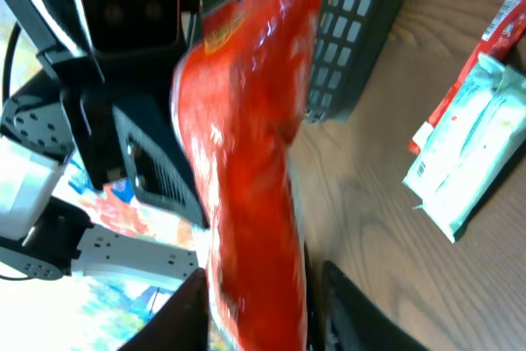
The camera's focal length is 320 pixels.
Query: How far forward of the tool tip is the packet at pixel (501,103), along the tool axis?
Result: 0.147 m.
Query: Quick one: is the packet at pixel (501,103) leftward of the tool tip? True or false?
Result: False.
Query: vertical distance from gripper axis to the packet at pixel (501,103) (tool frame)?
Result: Up 0.025 m.
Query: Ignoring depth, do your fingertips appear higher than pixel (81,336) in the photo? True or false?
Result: True.
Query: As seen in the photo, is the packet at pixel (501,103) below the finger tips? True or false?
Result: False.
